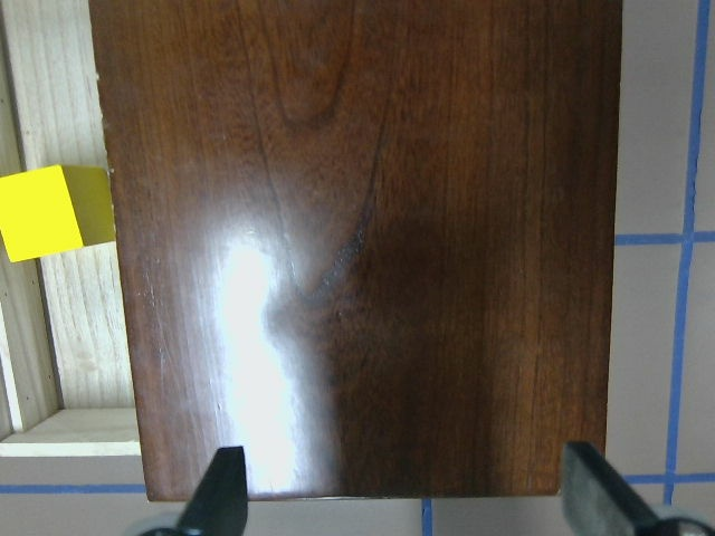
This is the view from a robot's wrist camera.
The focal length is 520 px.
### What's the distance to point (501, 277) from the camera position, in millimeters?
approximately 267 millimeters

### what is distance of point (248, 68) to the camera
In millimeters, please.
approximately 254 millimeters

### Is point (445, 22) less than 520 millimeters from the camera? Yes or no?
yes

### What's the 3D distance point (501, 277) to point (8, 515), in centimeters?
approximately 58.0 centimeters

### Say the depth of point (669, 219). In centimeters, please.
approximately 47.0 centimeters

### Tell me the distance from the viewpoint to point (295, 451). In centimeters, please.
approximately 28.7 centimeters

